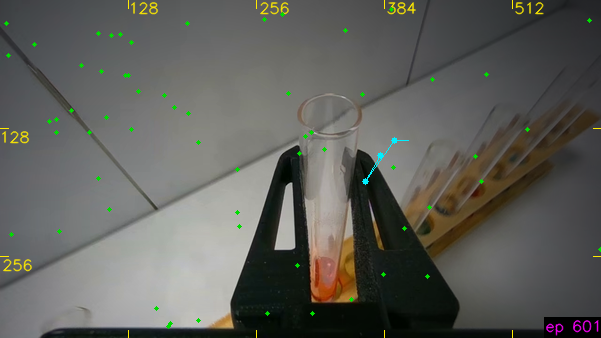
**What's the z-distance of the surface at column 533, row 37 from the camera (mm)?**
549

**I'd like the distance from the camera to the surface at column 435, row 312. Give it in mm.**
64

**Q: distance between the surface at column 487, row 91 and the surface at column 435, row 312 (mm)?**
505

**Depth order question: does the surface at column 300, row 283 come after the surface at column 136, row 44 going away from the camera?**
No

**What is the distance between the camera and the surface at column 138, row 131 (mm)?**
288

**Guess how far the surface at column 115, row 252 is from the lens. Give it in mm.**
349

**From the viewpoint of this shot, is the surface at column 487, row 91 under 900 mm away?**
Yes

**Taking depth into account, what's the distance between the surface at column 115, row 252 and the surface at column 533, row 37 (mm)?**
752

